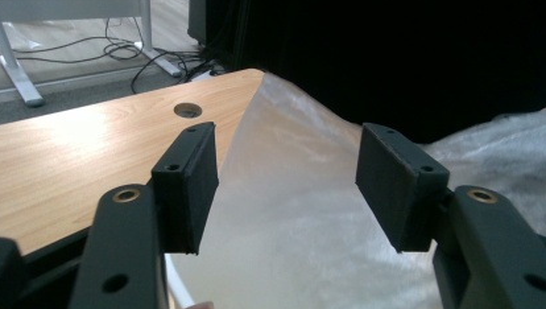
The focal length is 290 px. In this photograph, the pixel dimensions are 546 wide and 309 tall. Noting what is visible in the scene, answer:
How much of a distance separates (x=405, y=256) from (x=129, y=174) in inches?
14.44

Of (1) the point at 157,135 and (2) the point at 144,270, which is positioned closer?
(2) the point at 144,270

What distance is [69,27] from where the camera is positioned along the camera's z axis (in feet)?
6.39

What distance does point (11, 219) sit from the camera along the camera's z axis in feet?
0.95

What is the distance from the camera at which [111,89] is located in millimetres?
1546

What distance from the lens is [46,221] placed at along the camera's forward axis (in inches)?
11.70

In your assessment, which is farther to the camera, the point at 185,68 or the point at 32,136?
the point at 185,68

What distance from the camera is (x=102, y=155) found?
38.2cm

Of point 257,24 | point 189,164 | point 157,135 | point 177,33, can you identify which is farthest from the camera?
point 177,33

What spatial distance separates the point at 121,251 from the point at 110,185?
0.34 m

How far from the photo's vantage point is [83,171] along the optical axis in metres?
0.36

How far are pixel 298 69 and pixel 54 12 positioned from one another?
4.213 feet

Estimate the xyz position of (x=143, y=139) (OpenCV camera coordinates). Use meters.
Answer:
(-0.194, -0.023, 0.423)

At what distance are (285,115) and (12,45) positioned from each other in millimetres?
1825

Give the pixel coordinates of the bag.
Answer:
(302,246)

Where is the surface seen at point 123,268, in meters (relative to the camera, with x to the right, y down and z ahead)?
(-0.027, 0.021, 0.051)

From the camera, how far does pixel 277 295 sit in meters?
0.29

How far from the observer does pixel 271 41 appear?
1.56m
